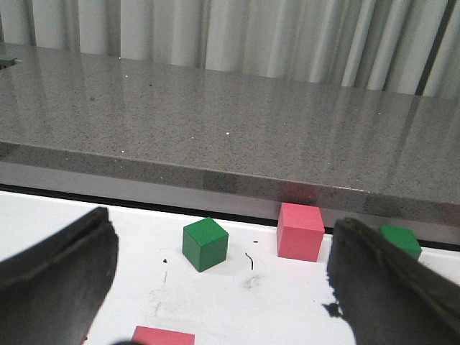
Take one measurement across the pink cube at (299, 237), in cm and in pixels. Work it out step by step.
True size ≈ 8.2 cm
Opposite edges: (296, 259), (304, 205)
Size in pixels = sqrt((304 - 296)^2 + (259 - 205)^2) = 55 px
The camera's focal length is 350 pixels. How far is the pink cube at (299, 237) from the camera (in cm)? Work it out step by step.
Distance = focal length * true size / size in pixels = 350 * 8.2 / 55 = 52.2 cm
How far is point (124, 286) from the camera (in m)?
0.466
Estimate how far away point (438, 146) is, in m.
0.748
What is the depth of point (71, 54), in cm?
111.4
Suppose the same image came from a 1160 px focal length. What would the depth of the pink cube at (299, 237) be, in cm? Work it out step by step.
Distance = focal length * true size / size in pixels = 1160 * 8.2 / 55 = 172.9 cm
